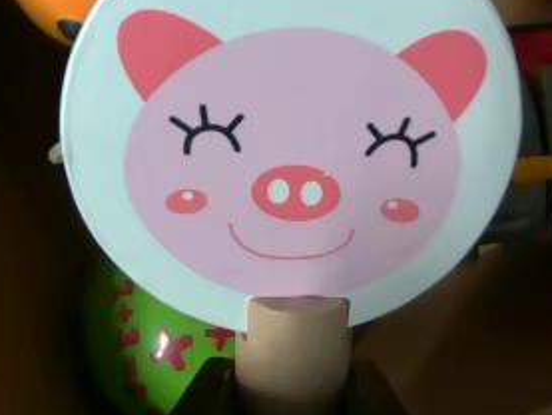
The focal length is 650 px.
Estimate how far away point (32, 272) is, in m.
0.176
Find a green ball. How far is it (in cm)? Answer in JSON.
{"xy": [152, 344], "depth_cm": 14.6}
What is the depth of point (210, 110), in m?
0.080
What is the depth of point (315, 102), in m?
0.081
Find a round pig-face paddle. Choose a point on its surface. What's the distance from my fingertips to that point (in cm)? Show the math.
Where the fingertips would meet: pixel (283, 408), depth: about 9.5 cm
Round pig-face paddle: pixel (293, 94), depth: about 8.0 cm
Forward = object depth - fingertip depth = 8.0 - 9.5 = -1.5 cm
Right of the fingertips: about 0.1 cm
Down from the fingertips: about -4.4 cm
Total distance = sqrt(forward^2 + right^2 + down^2) = sqrt((-1.5)^2 + 0.1^2 + (-4.4)^2) = 4.6 cm
